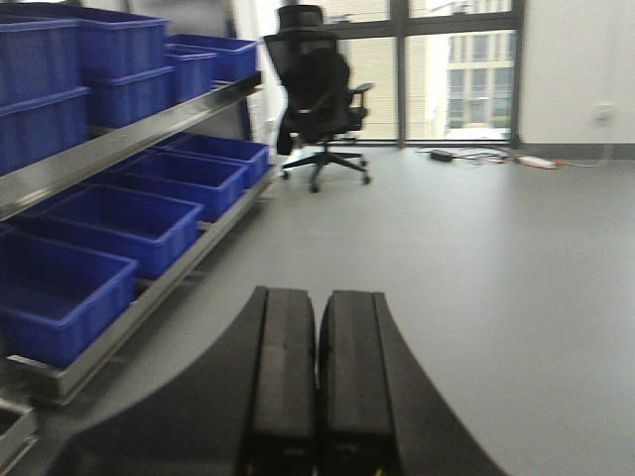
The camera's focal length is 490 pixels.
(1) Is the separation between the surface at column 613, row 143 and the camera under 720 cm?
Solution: yes
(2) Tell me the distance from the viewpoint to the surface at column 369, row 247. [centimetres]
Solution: 225.4 cm or so.
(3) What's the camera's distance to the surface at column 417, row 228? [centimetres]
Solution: Roughly 238.7 cm.
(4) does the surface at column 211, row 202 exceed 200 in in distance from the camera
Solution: no
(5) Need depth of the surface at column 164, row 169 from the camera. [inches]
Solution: I'd say 97.5 in.
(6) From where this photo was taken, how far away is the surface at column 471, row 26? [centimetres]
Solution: Maybe 324.5 cm.
